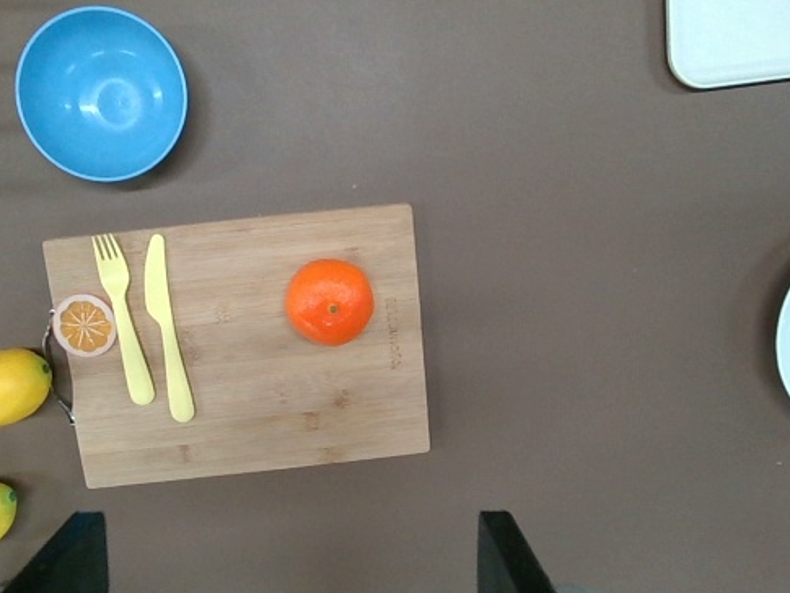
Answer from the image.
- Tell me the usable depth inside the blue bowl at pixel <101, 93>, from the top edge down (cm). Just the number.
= 4.1
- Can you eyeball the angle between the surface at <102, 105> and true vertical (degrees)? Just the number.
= 81
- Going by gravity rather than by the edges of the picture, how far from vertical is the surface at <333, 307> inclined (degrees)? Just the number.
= 80
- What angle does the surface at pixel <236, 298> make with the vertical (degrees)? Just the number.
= 89
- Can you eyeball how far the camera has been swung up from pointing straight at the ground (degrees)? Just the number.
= 13
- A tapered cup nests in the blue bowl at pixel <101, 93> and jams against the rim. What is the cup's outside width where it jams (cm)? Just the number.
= 12.5
